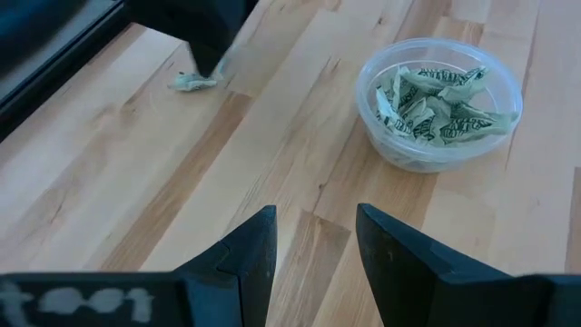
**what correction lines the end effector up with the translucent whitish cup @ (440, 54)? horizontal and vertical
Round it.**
Shift it 10 centimetres right and 6 centimetres up.

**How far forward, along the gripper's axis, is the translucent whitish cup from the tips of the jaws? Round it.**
Approximately 15 centimetres.

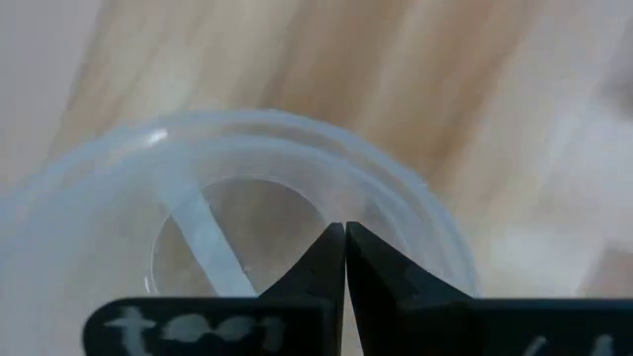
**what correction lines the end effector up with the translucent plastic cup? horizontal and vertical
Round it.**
Shift it 6 centimetres left and 1 centimetre up.

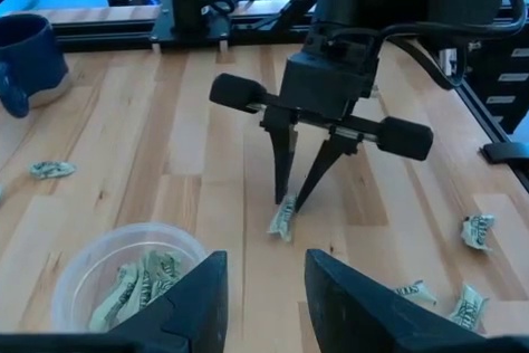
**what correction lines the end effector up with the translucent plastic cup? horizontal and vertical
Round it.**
Shift it 12 centimetres left and 9 centimetres down.

